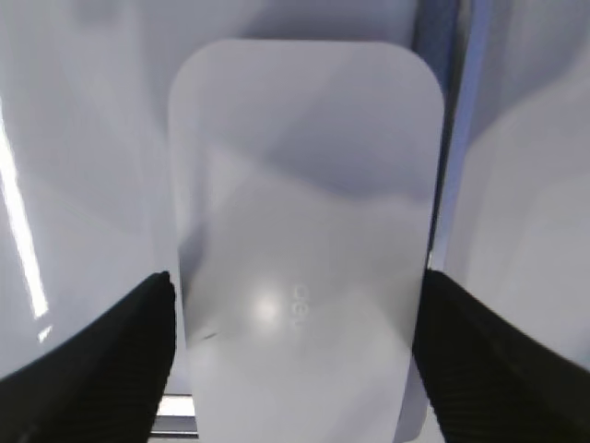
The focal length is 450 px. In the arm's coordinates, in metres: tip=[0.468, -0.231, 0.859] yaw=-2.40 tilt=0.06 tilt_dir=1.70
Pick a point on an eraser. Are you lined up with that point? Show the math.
Eraser: pixel (305, 249)
Spot straight below the gripper: (292, 299)
Offset right in the image: about 0.003 m
Offset up in the image: about 0.018 m
Image right, in the arm's axes = (cos(yaw), sin(yaw)) = (cos(-2.40), sin(-2.40)) = (-0.737, -0.675)
Image up, in the arm's axes = (-sin(yaw), cos(yaw)) = (0.675, -0.737)
Move = offset right * image right + offset up * image up = 0.003 * (-0.737, -0.675) + 0.018 * (0.675, -0.737) = (0.010, -0.015) m
New position = tip + move = (0.468, -0.231) + (0.010, -0.015) = (0.478, -0.246) m
Distance to move = sqrt(0.010^2 + (-0.015)^2) = 0.018 m
Lined up (within 0.02 m)? 0.018 < 0.02, so yes
